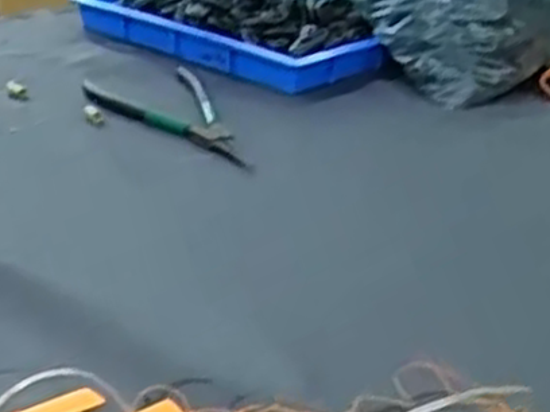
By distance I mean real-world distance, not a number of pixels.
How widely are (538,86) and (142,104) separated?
0.397 meters

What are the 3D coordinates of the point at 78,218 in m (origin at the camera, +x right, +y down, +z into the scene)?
(-0.154, 0.010, 0.777)

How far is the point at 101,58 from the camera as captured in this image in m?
1.012

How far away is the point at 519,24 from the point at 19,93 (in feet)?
1.563

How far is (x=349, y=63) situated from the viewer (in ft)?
3.328

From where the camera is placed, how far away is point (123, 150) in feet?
2.659

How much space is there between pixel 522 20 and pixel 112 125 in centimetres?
40.9

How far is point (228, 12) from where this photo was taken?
1062 millimetres

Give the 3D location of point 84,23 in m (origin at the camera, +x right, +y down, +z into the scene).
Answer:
(-0.211, -0.202, 1.099)

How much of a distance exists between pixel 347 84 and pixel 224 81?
127 mm

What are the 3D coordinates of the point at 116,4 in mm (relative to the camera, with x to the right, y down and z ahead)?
(-170, -216, 1069)

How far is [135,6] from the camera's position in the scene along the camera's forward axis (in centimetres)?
109.5

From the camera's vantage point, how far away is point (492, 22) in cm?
95.6

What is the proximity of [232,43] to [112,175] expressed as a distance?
26.0cm

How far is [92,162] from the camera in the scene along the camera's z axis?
0.798 metres

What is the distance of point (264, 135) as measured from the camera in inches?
31.74

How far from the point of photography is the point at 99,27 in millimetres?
1079
